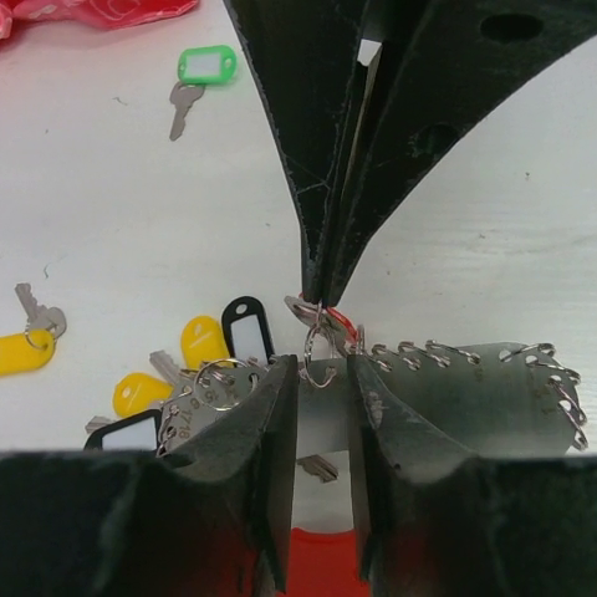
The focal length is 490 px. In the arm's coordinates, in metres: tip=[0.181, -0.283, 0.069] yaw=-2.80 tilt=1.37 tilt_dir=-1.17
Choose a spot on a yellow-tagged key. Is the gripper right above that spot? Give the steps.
Yellow-tagged key: at (10, 355)
Where the gripper would land: (328, 369)
Offset right in the picture ≈ -0.185 m
Offset up in the picture ≈ 0.039 m
Picture right, in the arm's axes = (cos(yaw), sin(yaw)) = (cos(-2.80), sin(-2.80)) = (-0.942, -0.335)
Picture up, in the arm's axes = (-sin(yaw), cos(yaw)) = (0.335, -0.942)
Move = offset right × picture right + offset up × picture up = -0.185 × (-0.942, -0.335) + 0.039 × (0.335, -0.942) = (0.187, 0.025) m
Goal = tip + move = (0.181, -0.283) + (0.187, 0.025) = (0.368, -0.258) m
Distance to move = √(0.187² + 0.025²) = 0.189 m
Lined up (within 0.02 m)? 0.189 ≥ 0.02, so no
